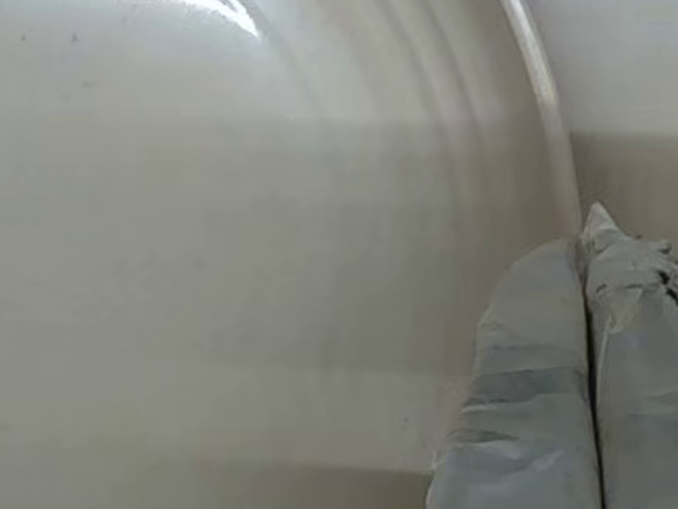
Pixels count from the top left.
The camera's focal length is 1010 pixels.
Point (x=77, y=7) is at a depth of 6.7 in.
The depth of point (x=246, y=201) is 6.7 in.
The camera depth at point (x=85, y=440) is 7.3 in.
